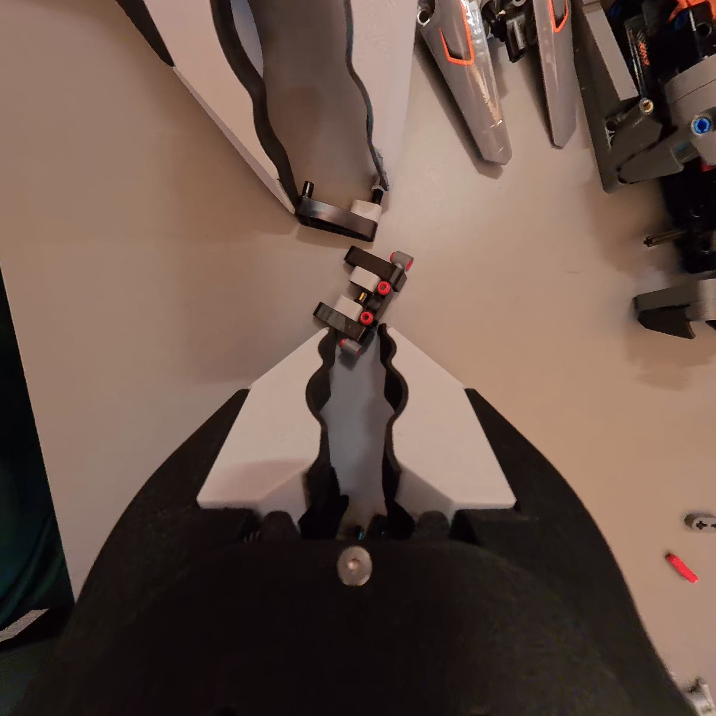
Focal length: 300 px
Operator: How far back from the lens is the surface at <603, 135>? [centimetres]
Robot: The depth is 14.0 centimetres.
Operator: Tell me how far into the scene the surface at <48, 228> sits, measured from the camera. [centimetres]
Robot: I'd estimate 16.2 centimetres.
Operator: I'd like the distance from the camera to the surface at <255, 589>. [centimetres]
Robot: Approximately 4.6 centimetres.
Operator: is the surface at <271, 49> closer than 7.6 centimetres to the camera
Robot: no
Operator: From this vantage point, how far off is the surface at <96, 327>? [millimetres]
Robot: Its depth is about 164 millimetres.
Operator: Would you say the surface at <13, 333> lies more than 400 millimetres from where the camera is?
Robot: no
